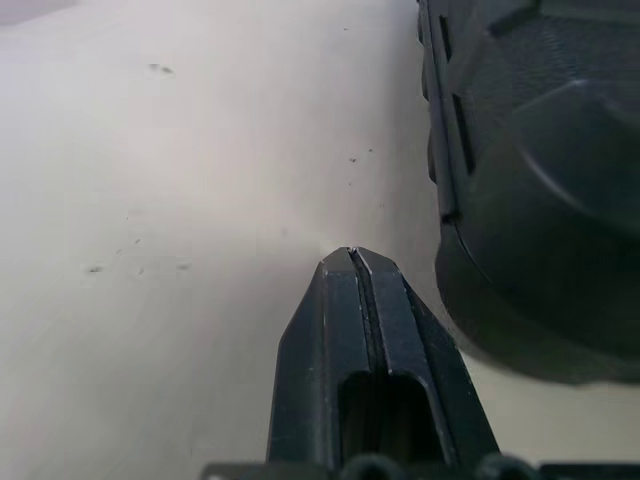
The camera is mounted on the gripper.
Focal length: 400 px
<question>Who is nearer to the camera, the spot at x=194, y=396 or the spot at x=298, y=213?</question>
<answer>the spot at x=194, y=396</answer>
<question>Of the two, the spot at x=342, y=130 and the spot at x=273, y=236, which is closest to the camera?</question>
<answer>the spot at x=273, y=236</answer>
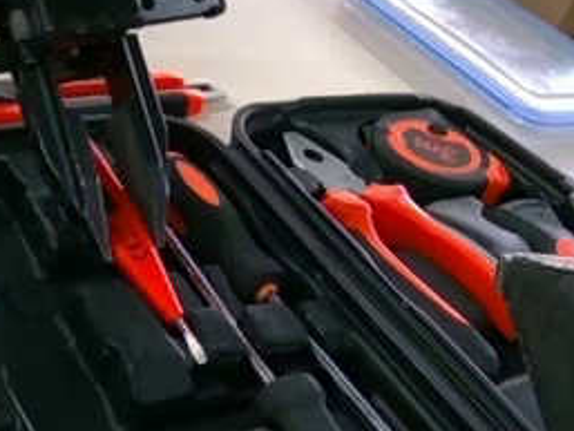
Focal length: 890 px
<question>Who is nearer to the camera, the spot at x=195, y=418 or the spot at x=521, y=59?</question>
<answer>the spot at x=195, y=418</answer>
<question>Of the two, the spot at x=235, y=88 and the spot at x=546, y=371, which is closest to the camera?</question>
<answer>the spot at x=546, y=371</answer>
